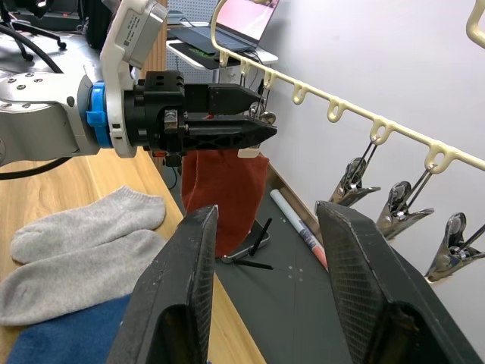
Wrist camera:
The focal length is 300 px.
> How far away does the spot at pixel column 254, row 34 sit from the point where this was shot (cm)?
124.4 centimeters
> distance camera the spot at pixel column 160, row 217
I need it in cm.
40.7 centimeters
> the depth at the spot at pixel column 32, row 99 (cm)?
19.2 centimeters
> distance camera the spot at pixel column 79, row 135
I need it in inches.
8.4 inches
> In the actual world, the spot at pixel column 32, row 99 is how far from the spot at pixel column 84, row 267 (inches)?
8.3 inches
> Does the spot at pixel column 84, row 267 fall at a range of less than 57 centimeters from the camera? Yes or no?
Yes
